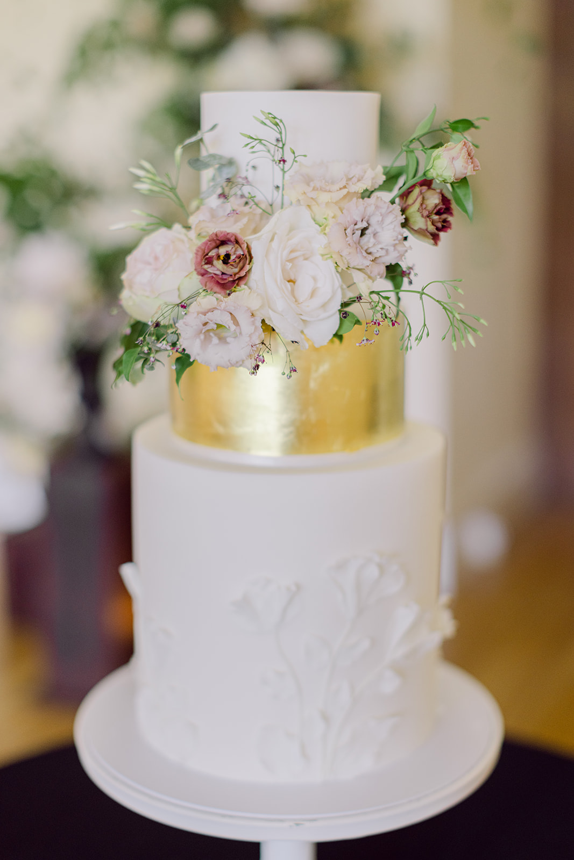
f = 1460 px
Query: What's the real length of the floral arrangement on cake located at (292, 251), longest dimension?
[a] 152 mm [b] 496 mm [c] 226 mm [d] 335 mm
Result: c
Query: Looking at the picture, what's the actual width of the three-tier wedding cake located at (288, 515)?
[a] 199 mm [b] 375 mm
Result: a
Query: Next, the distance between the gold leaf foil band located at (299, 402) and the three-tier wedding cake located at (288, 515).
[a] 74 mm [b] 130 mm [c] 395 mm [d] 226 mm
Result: a
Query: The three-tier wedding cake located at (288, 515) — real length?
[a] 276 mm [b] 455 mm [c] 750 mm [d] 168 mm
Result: b
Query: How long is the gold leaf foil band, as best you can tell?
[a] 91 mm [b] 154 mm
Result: b
